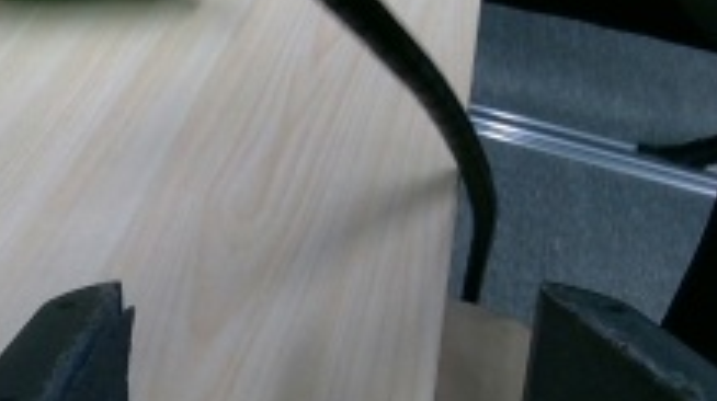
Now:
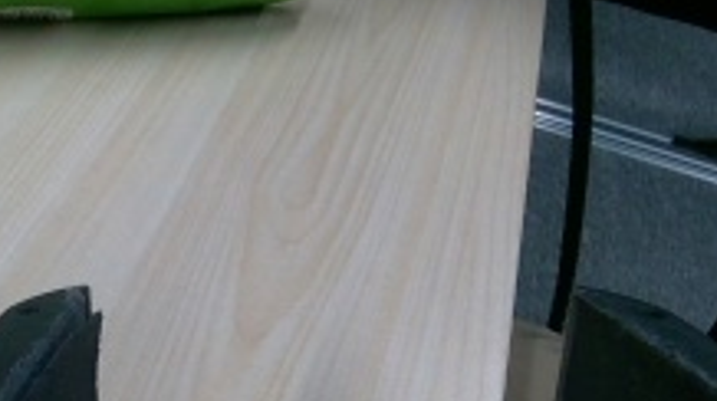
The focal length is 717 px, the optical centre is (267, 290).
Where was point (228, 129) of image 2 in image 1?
[183, 149]
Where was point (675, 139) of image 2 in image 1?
[640, 147]
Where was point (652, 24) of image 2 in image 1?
[613, 37]
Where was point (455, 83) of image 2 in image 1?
[393, 99]
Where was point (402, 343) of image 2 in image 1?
[344, 333]
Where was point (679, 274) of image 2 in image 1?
[650, 276]
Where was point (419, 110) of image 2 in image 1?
[359, 124]
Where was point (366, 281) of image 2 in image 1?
[311, 279]
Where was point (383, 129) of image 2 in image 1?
[326, 144]
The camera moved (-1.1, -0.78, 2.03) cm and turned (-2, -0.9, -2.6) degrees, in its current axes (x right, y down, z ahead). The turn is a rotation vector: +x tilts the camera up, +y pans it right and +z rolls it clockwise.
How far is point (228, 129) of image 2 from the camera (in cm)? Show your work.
Match in image 1: (183, 149)
Lens distortion: small
Corrected for the turn = (183, 149) rotated by (2, 0.9, 2.6) degrees = (201, 120)
Disparity in x = 201 - 228 = -27 px
Pixels from centre = 201 - 267 = -66 px
Depth = (focal length × move right - pixels from centre × move ahead) / disparity = (717 × (-1.1) - (-66) × 2.03) / (-27) = (-788.7 - (-133.98)) / (-27) = -654.72 / (-27) = 24.2 cm
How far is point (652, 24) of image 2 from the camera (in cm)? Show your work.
Match in image 1: (613, 37)
Lens distortion: small
Corrected for the turn = (613, 37) rotated by (2, 0.9, 2.6) degrees = (643, 23)
Disparity in x = 643 - 652 = -9 px, too small to triangulate
Depth ≈ 157.0 cm
